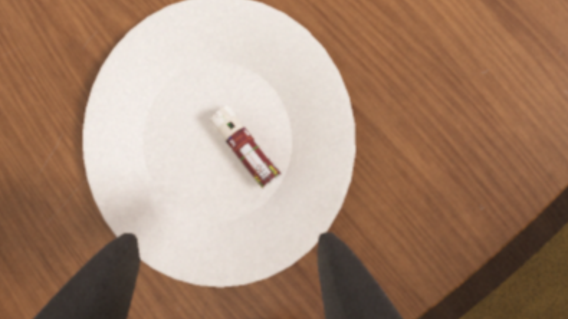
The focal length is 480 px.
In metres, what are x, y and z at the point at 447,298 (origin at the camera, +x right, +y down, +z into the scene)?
(0.387, 0.327, 1.047)

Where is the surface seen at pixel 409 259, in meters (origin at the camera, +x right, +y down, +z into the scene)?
(0.072, 0.058, 0.264)

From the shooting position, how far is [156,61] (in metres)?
0.282

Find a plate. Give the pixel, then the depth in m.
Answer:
(189, 163), 0.286 m

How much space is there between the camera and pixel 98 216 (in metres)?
0.307

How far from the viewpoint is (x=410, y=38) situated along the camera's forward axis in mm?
258

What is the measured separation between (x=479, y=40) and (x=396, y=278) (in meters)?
0.144

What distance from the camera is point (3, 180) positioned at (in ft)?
1.071

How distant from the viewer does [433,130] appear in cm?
25.8

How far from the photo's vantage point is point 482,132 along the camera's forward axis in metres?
0.252

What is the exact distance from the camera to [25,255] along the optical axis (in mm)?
325

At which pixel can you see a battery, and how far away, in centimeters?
(245, 147), 26.3 centimeters

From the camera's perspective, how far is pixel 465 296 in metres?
1.037
